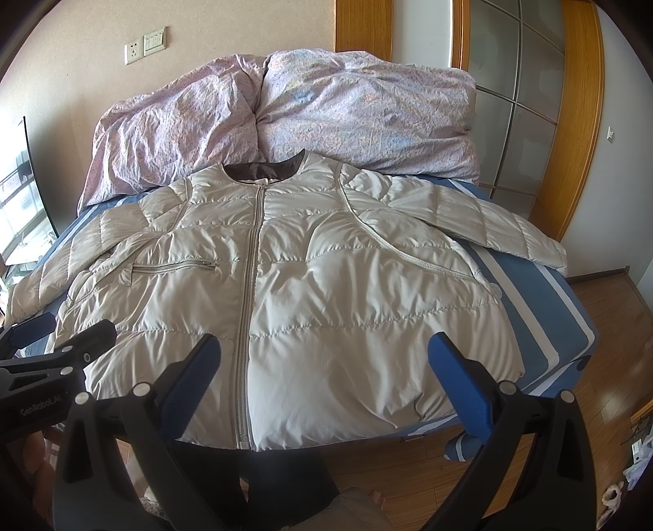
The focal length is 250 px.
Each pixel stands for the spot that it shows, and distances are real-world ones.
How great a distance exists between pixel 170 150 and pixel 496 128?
139.6 cm

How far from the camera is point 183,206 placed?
1.374 feet

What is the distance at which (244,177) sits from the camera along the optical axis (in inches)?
19.98

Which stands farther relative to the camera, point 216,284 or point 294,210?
point 294,210

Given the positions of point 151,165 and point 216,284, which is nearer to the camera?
point 216,284

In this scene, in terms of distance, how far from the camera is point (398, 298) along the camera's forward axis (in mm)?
238

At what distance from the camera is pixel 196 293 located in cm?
23.2

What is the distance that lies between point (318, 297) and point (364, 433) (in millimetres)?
127

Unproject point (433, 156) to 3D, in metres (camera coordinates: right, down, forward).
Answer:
(0.280, -0.284, 0.564)

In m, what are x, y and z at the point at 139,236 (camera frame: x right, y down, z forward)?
(-0.292, -0.046, 0.311)

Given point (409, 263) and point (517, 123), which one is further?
point (517, 123)

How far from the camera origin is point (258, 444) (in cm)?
14.6

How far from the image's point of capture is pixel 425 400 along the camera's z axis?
163 mm

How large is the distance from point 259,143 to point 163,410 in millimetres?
622

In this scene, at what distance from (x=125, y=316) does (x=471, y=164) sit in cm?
80.9

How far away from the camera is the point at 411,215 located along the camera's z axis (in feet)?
1.22

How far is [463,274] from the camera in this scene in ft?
0.89

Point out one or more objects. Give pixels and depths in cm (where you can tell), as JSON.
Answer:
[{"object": "bed", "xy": [543, 311]}, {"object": "hem", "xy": [327, 433], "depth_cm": 15.0}, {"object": "zipper", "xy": [249, 311], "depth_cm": 24.0}]
